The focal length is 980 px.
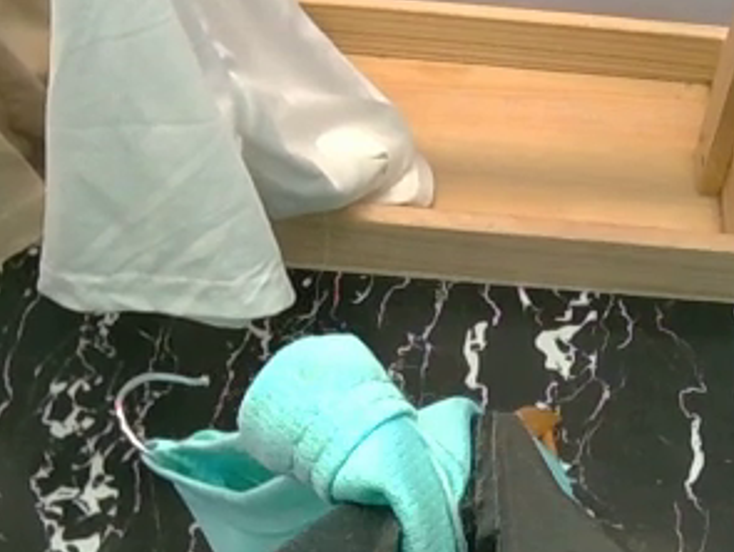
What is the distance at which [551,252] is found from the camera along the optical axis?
0.63 meters

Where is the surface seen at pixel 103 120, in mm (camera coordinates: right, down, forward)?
(-101, -60, 404)

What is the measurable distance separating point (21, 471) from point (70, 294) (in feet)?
0.56

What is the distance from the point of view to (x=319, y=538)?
0.09 meters

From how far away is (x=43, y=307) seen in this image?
0.67 meters

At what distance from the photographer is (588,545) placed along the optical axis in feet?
0.29

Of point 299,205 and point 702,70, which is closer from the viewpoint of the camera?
point 299,205

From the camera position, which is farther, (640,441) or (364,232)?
(364,232)

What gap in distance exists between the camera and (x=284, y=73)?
0.64m

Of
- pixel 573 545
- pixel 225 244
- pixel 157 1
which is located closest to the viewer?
pixel 573 545

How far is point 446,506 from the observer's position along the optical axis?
105 millimetres

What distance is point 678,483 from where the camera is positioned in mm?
557

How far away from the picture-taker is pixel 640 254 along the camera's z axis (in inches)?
24.29

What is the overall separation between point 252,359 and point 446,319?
127mm

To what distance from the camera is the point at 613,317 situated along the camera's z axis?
63.7cm

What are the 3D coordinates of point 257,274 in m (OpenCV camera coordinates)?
(-0.050, 0.000, 0.472)

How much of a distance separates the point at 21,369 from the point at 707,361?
433 mm

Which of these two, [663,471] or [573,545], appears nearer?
[573,545]

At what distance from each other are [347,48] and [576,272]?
29.0cm

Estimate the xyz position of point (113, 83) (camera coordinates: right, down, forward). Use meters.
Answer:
(-0.095, -0.073, 0.393)

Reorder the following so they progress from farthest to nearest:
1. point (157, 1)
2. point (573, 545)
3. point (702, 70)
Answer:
1. point (702, 70)
2. point (157, 1)
3. point (573, 545)

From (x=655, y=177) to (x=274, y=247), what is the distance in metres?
0.35

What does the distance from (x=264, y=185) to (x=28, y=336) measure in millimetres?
192
